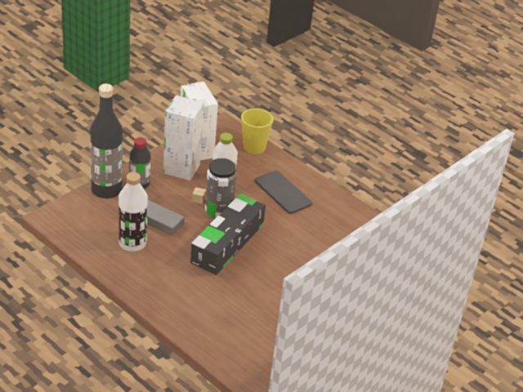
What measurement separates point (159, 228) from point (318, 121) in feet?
6.775

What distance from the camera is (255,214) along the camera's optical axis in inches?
102.74

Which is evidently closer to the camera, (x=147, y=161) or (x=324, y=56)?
(x=147, y=161)

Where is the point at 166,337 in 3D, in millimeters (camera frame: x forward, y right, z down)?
(2377, -204, 304)

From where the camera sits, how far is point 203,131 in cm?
279.6

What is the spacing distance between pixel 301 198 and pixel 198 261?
0.355 metres

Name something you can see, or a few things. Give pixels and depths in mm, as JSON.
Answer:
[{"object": "cup", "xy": [256, 130], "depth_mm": 2829}, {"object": "bottle", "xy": [140, 161], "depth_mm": 2687}]

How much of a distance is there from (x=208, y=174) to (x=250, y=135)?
270 mm

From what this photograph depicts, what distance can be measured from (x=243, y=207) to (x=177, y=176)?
0.808 ft

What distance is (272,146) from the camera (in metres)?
2.923

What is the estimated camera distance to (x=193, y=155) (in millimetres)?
2749

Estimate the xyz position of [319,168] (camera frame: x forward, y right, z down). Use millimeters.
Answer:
(4358, 230, -108)

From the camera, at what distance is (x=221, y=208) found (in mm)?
2657

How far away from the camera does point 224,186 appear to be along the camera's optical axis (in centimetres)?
261.4

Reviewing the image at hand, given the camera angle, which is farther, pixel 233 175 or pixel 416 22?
pixel 416 22

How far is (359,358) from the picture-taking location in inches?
92.90

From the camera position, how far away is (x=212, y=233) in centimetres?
254.4

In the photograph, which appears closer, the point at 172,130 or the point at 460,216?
the point at 460,216
